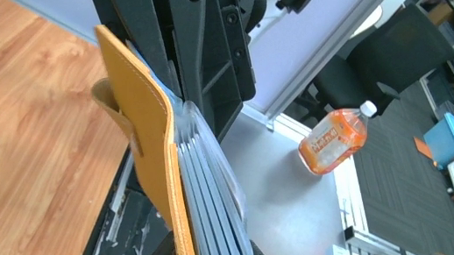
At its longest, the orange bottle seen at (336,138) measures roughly 20 cm.
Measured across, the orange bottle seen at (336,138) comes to 10 cm.
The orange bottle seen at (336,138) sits 85 cm from the camera.
